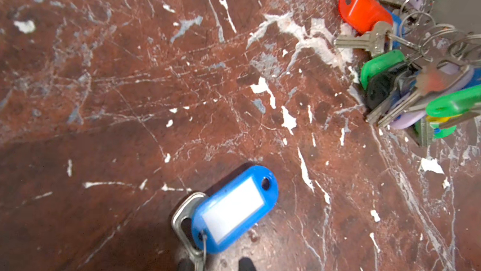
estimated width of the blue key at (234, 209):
2.3 centimetres.
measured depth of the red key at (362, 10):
16.5 centimetres.
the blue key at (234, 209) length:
4.9 centimetres.
